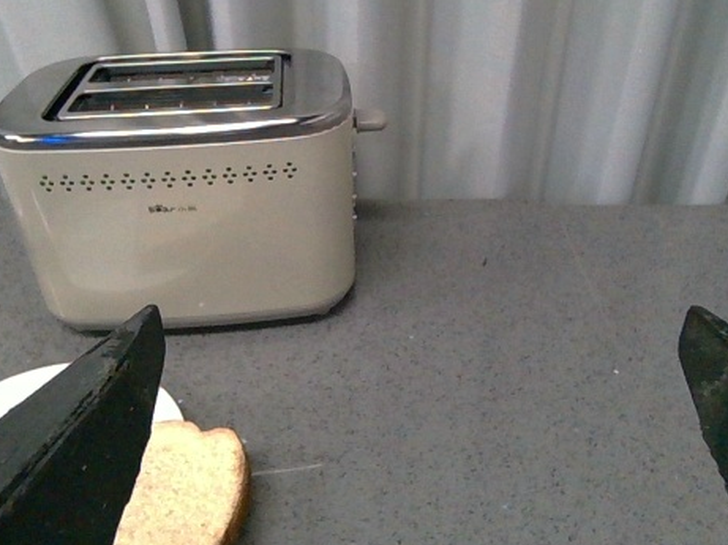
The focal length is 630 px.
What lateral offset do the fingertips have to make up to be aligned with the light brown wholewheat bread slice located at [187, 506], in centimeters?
10.1 cm left
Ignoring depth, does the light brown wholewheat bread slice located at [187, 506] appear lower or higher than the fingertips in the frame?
lower
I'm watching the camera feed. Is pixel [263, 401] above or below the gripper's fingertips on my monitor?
below
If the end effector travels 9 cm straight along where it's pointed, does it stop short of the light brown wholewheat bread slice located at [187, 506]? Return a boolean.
true
